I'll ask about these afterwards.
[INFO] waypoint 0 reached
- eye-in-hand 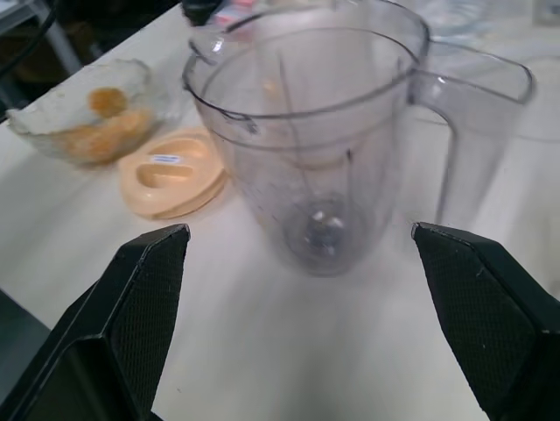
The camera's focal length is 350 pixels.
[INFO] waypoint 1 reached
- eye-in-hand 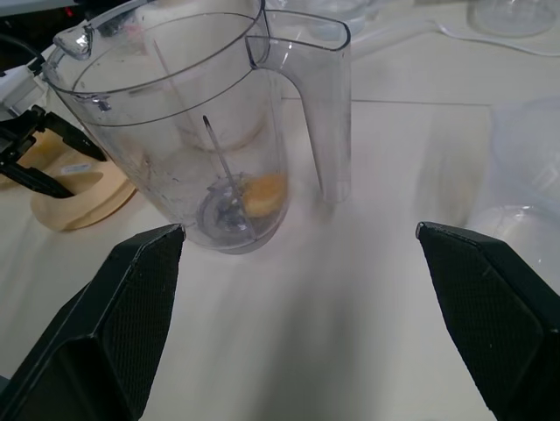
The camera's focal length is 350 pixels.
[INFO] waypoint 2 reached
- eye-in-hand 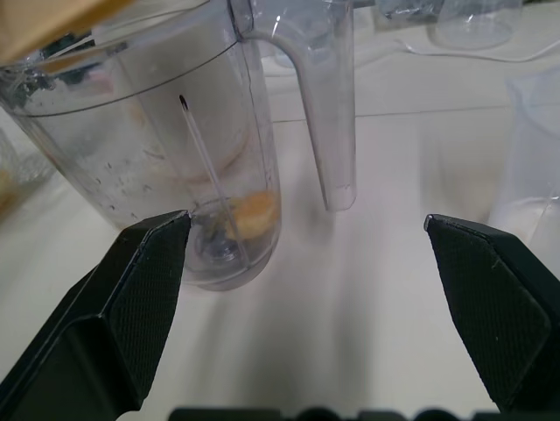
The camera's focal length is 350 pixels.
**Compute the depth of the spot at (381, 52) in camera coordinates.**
approx. 47.7 centimetres

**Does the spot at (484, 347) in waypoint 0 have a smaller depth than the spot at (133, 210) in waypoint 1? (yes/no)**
yes

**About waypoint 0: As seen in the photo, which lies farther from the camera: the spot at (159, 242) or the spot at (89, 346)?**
the spot at (159, 242)

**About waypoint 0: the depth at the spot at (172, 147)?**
approx. 41.9 centimetres

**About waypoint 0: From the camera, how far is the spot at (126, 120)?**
approx. 43.0 centimetres

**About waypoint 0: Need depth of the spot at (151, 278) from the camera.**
approx. 7.2 centimetres

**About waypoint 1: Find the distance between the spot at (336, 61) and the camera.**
approx. 16.0 centimetres

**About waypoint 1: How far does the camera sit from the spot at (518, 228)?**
approx. 26.3 centimetres

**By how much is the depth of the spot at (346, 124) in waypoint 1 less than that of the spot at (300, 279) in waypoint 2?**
3.3 centimetres

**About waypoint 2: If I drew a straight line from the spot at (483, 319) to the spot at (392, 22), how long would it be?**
approx. 57.2 centimetres

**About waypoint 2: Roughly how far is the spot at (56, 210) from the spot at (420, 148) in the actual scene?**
approx. 37.6 centimetres

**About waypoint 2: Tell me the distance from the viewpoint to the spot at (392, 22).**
approx. 53.2 centimetres

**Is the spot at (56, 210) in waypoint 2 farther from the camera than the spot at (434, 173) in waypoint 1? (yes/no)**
yes

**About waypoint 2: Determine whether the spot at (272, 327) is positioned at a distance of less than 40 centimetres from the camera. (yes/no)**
yes

